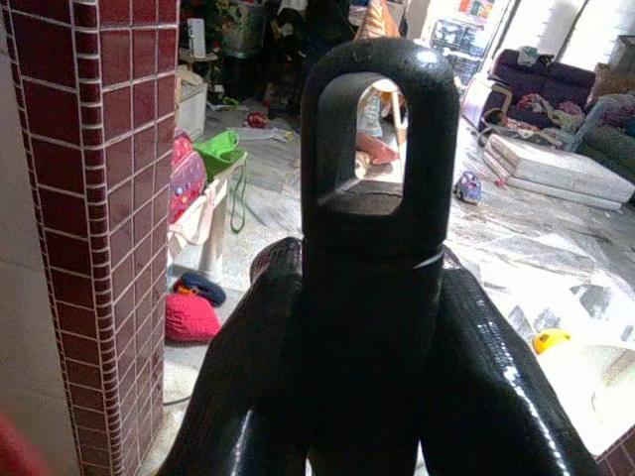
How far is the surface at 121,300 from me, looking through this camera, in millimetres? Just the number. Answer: 483
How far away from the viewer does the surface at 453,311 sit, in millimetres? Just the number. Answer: 66
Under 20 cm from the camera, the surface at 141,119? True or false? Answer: False
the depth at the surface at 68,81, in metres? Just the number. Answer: 0.322
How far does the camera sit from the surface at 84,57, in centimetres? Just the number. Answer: 31.5
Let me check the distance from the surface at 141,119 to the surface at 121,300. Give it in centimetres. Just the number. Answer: 21.5
